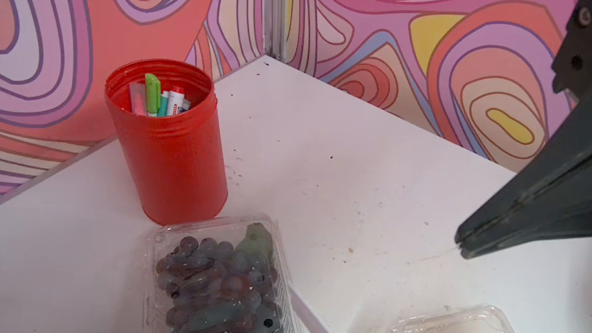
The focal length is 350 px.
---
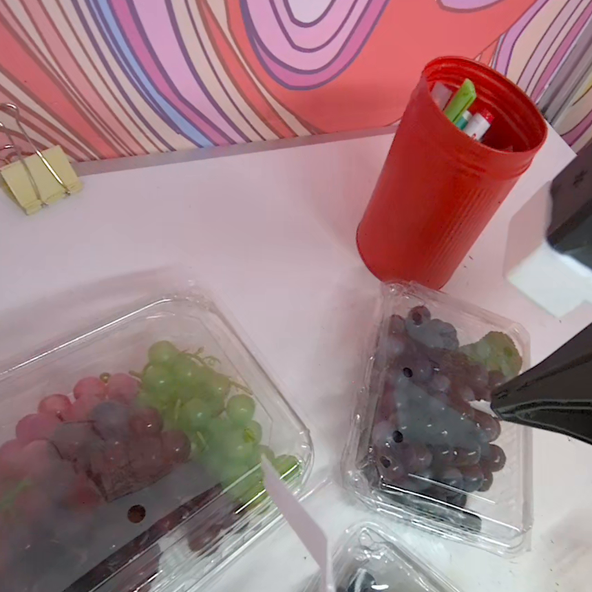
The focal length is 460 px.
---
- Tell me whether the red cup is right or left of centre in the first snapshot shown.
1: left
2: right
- 1: left
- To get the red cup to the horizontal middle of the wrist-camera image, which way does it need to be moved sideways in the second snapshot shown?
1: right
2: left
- 2: left
